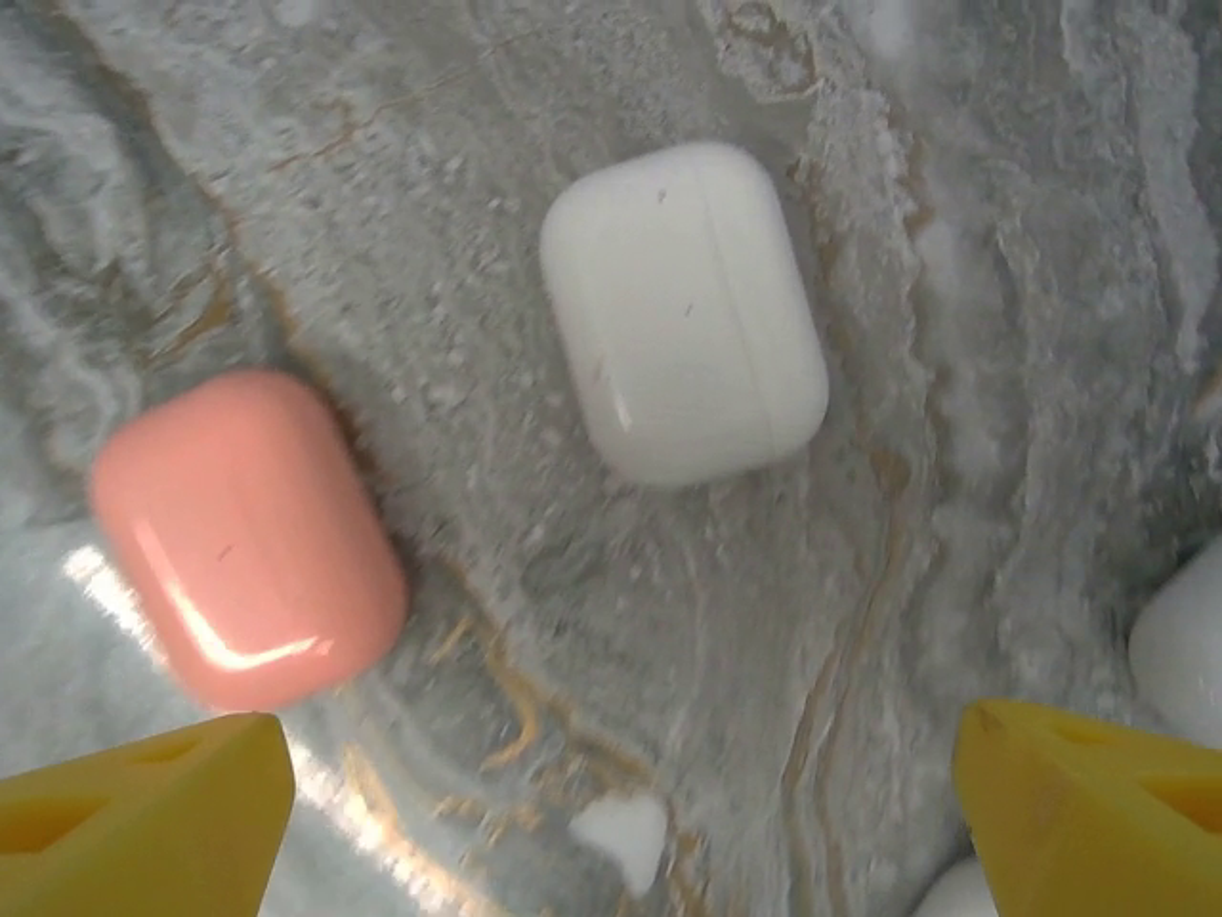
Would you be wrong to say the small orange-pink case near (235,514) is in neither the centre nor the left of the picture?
yes
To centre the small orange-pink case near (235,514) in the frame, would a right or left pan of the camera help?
left
